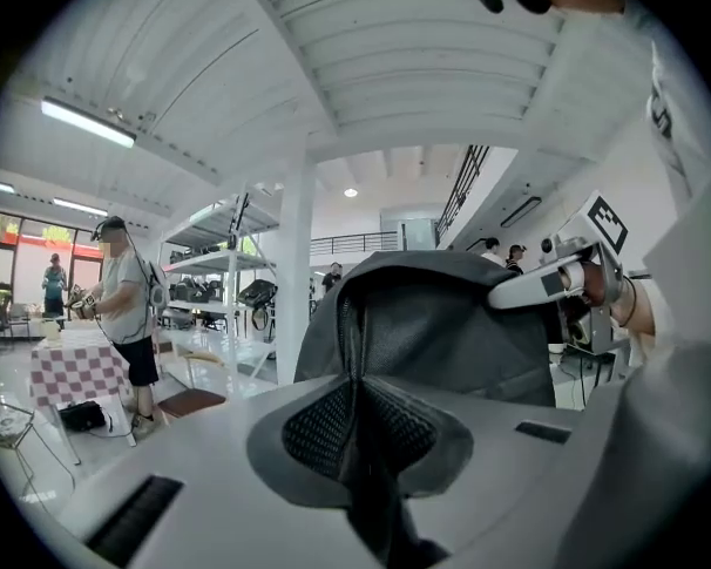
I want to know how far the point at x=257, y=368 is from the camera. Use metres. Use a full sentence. Seen from the camera, the point at x=257, y=368 lies at a depth of 1.304 metres.
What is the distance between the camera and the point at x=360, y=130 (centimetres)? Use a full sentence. Measured from the camera, the point at x=360, y=130 is 143.4 centimetres away.
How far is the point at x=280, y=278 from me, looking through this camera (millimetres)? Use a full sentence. Measured from the camera, the point at x=280, y=278 is 1502 millimetres away.
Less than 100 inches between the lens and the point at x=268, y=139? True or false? True.
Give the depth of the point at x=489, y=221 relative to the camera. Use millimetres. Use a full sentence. The distance between the lens and the point at x=489, y=221 is 3456 millimetres.
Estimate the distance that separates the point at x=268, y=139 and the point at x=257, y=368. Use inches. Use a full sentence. In the real scene, the point at x=268, y=139 and the point at x=257, y=368 are separated by 94.9 inches, point to point.
